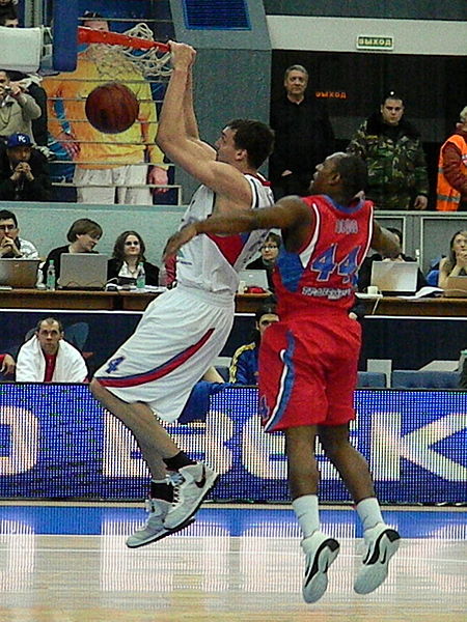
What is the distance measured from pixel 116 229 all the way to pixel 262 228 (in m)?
8.59

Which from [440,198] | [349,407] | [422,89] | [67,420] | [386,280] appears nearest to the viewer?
[349,407]

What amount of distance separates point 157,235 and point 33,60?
20.8 ft

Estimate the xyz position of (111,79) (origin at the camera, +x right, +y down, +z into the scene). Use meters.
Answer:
(-1.39, -2.64, 17.17)

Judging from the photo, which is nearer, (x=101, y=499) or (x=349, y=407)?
(x=349, y=407)

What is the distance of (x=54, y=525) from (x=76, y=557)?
1.55 metres

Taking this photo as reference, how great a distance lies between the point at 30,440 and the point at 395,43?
378 inches

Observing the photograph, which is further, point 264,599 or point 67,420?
point 67,420

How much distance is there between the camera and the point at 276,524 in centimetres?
1069

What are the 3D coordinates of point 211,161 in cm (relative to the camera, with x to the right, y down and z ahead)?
(-11, -75, 752)

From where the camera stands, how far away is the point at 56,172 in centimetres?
1723

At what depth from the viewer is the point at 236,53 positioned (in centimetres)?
1734

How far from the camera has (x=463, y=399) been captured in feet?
38.6

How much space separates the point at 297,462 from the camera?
280 inches

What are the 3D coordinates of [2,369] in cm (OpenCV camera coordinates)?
(-192, 49, 1254)

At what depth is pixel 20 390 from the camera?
450 inches

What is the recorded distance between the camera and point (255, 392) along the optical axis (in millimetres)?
11617

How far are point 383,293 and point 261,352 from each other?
6.53 meters

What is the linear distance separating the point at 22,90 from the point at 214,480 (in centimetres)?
821

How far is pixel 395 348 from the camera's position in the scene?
13.5m

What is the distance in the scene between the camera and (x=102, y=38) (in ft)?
28.5

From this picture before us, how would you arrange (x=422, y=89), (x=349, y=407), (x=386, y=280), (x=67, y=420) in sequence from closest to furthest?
(x=349, y=407)
(x=67, y=420)
(x=386, y=280)
(x=422, y=89)
